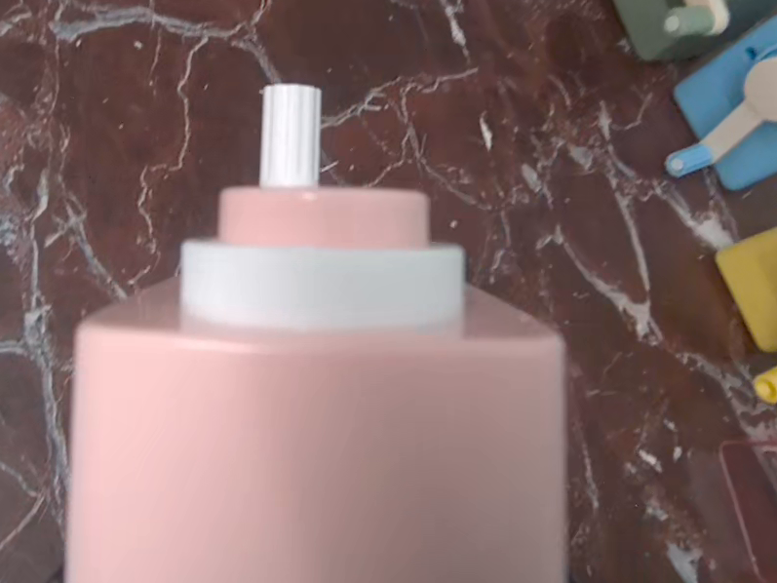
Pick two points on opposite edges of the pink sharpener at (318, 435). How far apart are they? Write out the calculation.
True size ~ 5.3 cm
Opposite edges: (70, 435), (564, 435)
Size in the image = 564 - 70 = 494 px
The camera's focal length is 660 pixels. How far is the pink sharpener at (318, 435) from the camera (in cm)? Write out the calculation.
Distance = focal length * true size / size in the image = 660 * 5.3 / 494 = 7.1 cm
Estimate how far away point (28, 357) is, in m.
0.22
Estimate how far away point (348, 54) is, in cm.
29.9
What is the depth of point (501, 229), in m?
0.29
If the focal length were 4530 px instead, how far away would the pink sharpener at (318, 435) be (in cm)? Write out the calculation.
Distance = focal length * true size / size in the image = 4530 * 5.3 / 494 = 48.6 cm
